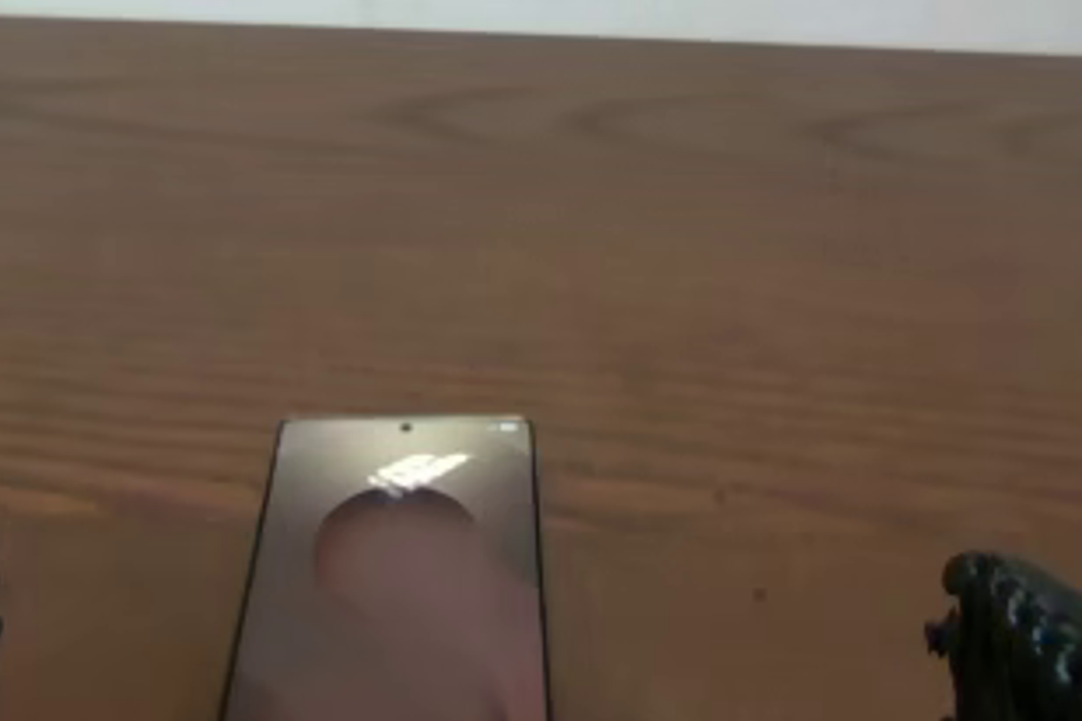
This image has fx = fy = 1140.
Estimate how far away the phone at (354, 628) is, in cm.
28.4
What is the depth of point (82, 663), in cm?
27.7
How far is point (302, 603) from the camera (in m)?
0.29
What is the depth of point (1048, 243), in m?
0.46
